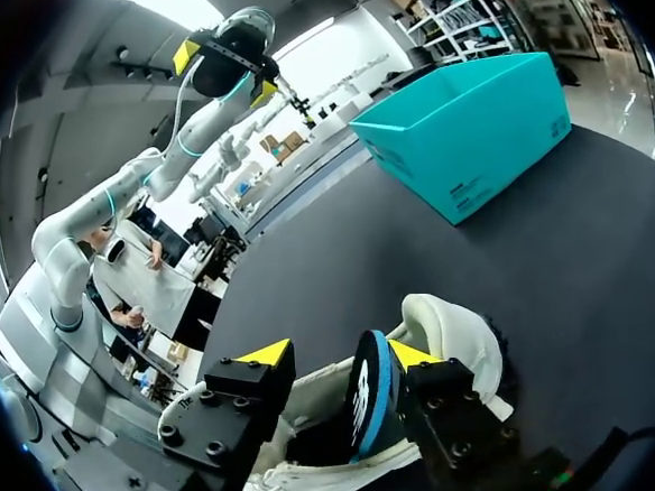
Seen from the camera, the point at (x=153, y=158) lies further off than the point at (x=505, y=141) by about 29 cm.
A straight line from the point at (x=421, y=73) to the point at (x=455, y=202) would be 322 cm long.
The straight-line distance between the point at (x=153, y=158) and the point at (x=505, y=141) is 78 cm.
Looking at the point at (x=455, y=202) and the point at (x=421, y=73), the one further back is the point at (x=421, y=73).
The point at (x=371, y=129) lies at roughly 34 cm from the camera.
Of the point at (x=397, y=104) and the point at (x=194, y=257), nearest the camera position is the point at (x=397, y=104).
